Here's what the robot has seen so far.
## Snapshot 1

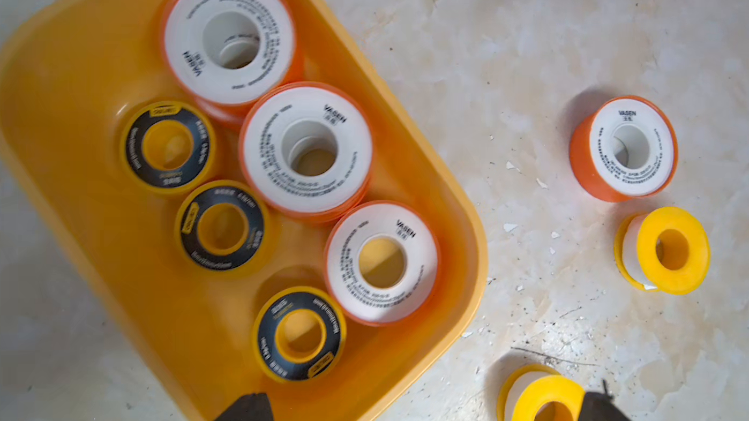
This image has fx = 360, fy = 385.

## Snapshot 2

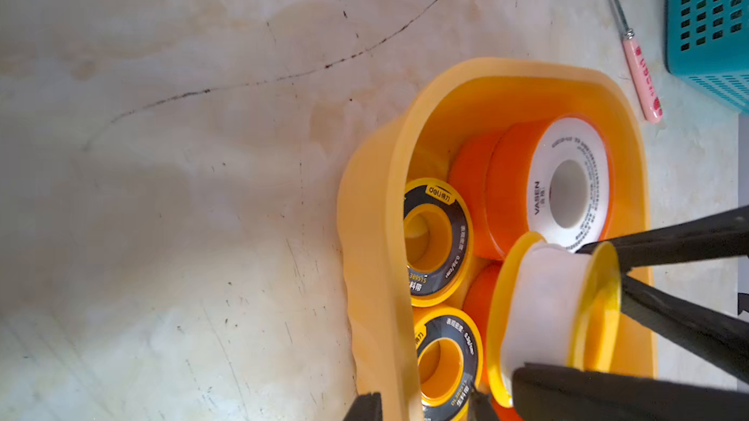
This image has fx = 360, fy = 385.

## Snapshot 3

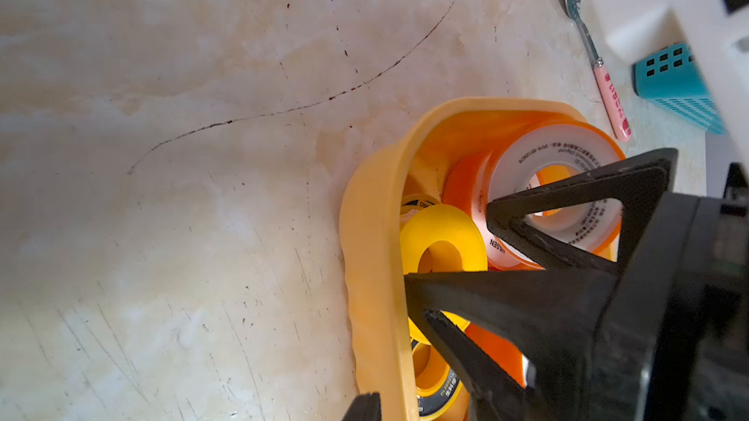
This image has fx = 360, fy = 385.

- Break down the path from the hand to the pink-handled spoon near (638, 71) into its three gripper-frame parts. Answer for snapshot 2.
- right 19.2 cm, up 5.1 cm, forward 26.7 cm
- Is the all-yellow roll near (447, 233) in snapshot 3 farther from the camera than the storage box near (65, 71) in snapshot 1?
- no
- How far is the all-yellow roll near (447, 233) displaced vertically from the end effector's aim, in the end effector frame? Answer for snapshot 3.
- up 0.9 cm
